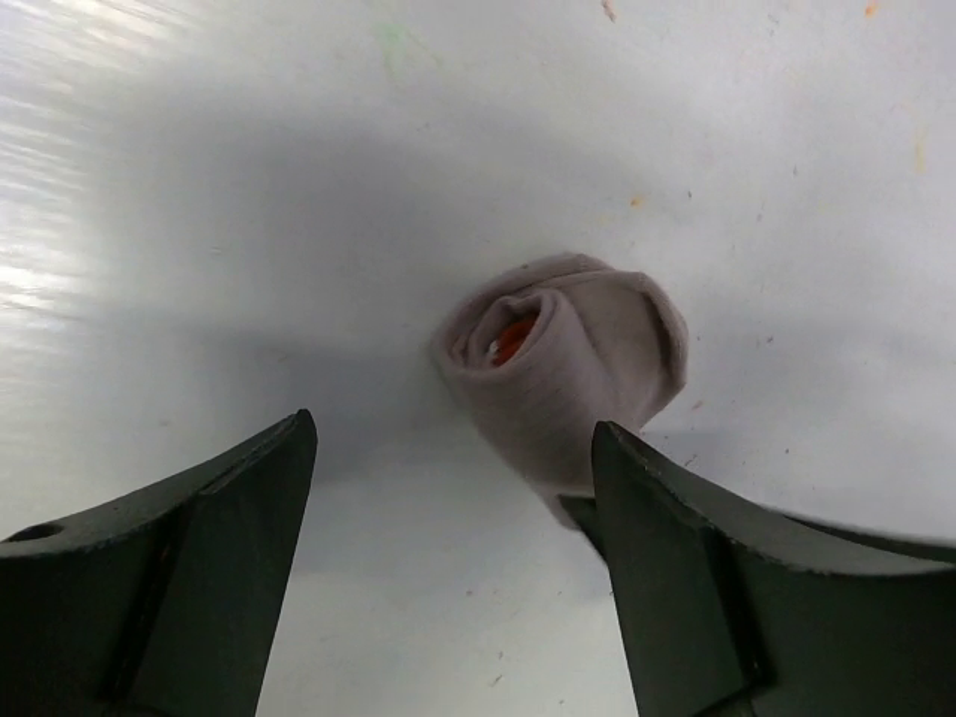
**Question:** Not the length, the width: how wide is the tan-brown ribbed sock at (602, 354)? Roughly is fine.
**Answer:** 7 centimeters.

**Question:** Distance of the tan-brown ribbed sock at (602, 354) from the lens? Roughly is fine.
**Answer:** 18 centimeters.

